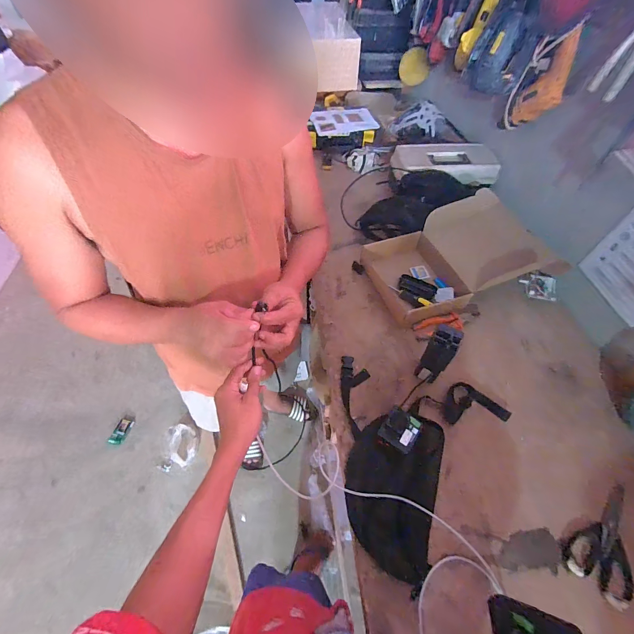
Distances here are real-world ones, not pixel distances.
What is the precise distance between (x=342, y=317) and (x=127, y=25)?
27.05 inches

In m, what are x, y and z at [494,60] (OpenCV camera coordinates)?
(0.554, -0.798, 0.957)

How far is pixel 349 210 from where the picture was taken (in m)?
1.113

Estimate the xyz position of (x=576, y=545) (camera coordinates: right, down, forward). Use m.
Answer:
(0.471, 0.415, 0.559)

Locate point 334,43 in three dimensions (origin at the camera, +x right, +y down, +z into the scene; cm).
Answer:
(9.9, -153.7, 172.6)

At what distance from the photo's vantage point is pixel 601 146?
76.2cm

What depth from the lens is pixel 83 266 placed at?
0.495 metres

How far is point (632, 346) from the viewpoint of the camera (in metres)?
0.745

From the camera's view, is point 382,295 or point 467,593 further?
point 382,295

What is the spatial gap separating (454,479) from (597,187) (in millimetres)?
807

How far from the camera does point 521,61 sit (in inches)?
35.62

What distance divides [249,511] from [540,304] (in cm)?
133.9

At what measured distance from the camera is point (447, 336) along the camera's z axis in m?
0.643

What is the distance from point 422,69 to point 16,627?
2.919 m

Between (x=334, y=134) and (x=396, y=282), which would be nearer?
(x=396, y=282)

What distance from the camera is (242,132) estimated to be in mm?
528

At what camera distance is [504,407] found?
2.368 ft

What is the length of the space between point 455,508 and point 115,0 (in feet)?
2.955

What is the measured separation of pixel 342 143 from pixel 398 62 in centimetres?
69.7

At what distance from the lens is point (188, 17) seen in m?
0.400

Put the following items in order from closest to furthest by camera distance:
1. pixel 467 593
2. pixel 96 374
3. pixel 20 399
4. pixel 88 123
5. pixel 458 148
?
pixel 88 123, pixel 467 593, pixel 458 148, pixel 20 399, pixel 96 374

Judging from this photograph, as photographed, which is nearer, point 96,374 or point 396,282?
point 396,282

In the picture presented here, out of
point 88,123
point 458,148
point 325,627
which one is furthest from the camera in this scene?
point 458,148
